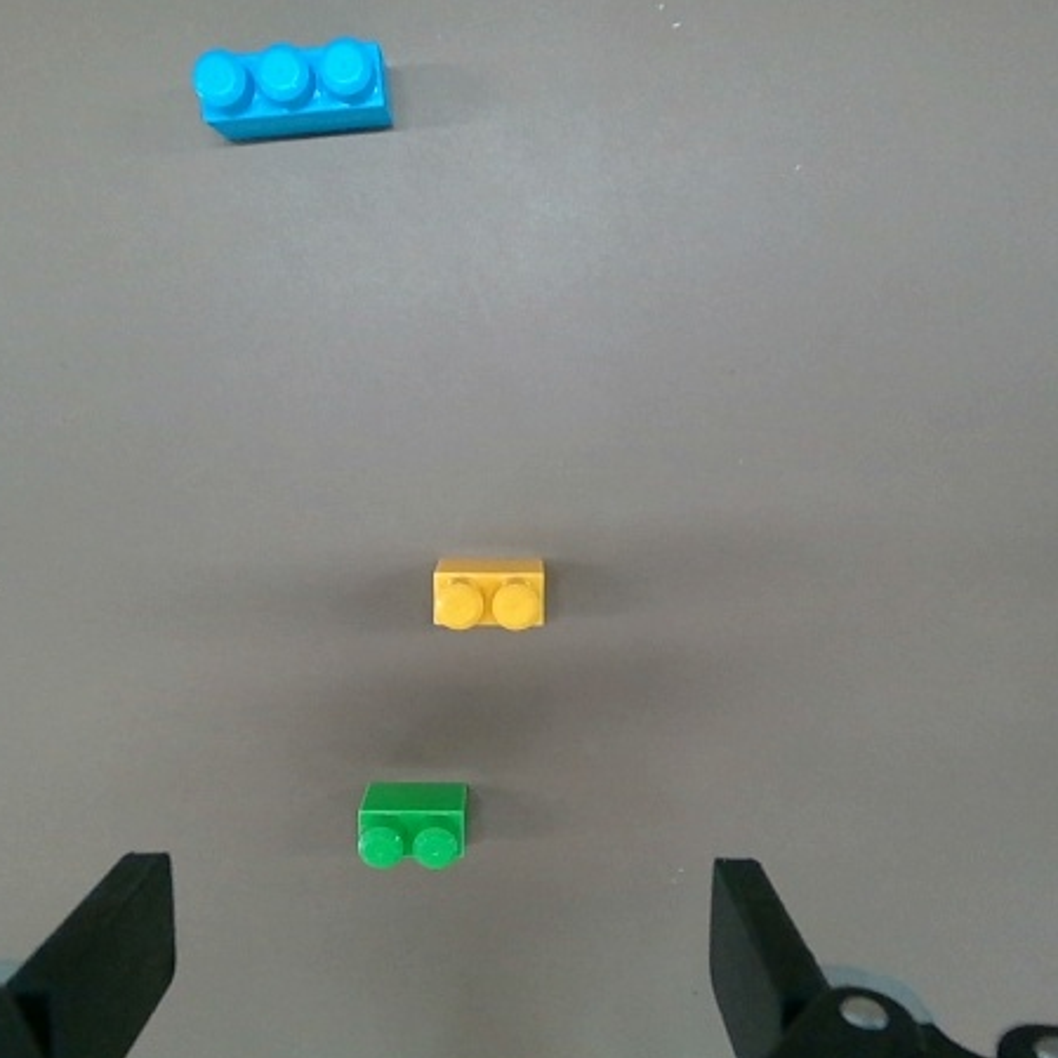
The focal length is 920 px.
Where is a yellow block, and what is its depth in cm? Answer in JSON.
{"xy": [479, 592], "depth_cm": 50.5}
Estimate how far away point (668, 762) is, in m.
0.570
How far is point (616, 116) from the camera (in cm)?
50.0
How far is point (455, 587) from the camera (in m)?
0.503
